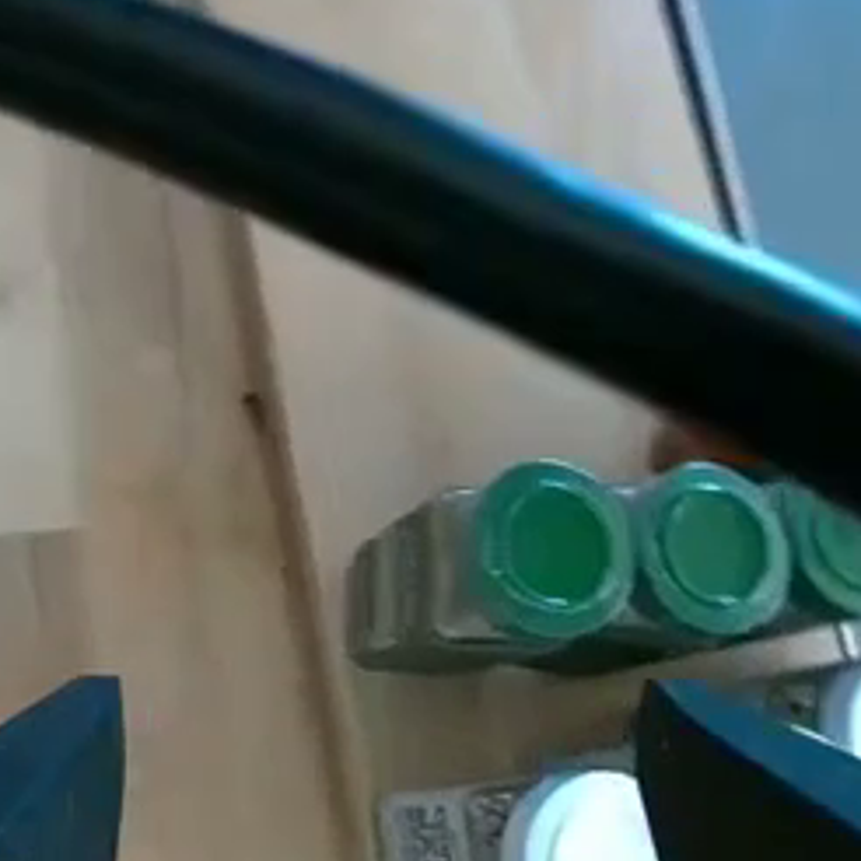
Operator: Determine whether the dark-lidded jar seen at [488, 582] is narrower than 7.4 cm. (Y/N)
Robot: Y
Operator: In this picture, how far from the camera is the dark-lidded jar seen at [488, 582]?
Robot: approximately 27.6 cm
